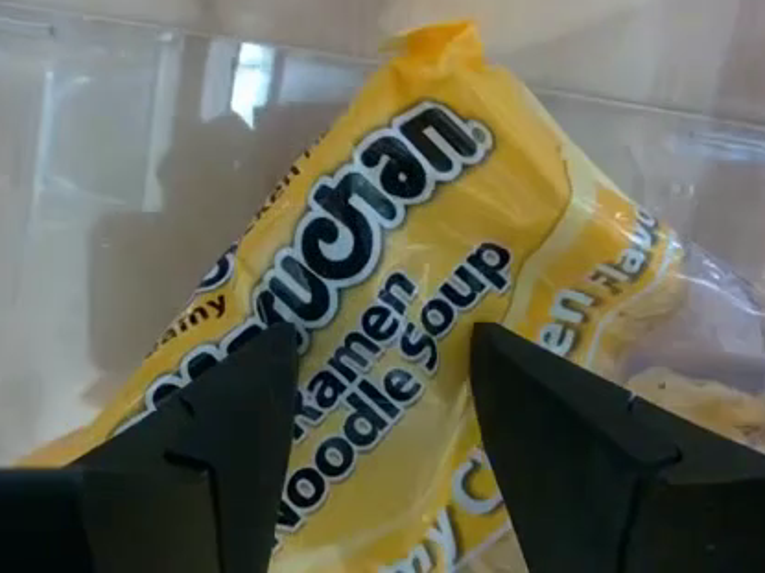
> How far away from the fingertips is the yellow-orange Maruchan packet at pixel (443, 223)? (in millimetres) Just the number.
28
